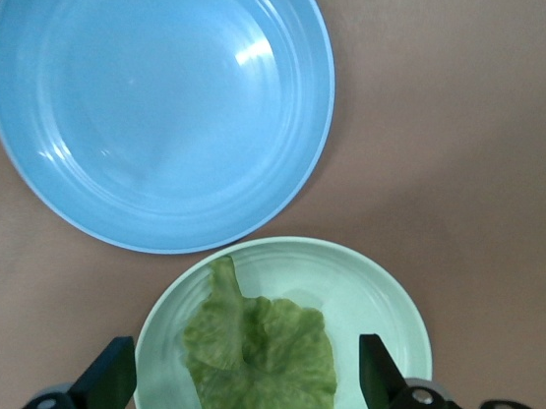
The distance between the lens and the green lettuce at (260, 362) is 0.261m.
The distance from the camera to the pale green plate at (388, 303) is 0.256m.
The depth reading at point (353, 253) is 0.236m.
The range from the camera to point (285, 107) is 0.239m.
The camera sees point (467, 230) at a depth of 0.266m.
